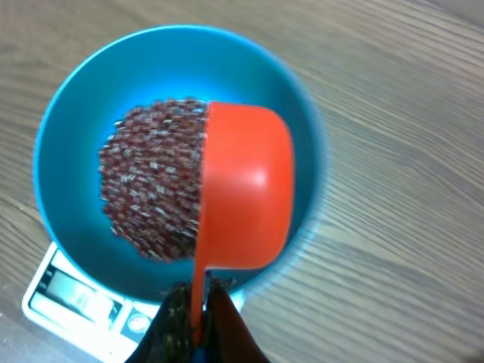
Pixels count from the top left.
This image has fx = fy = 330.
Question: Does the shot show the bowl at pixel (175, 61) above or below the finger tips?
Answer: Above.

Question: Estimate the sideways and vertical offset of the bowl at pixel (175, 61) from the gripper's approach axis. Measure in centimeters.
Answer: Left: 2.2 cm / up: 5.3 cm.

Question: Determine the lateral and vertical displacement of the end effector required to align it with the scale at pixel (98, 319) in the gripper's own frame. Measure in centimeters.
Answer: Left: 8.3 cm / down: 12.9 cm.

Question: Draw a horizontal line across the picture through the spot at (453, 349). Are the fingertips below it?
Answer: No.

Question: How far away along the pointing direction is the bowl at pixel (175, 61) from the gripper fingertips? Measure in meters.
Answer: 0.164 m.

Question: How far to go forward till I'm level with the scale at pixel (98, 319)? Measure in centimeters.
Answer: 11.0 cm.

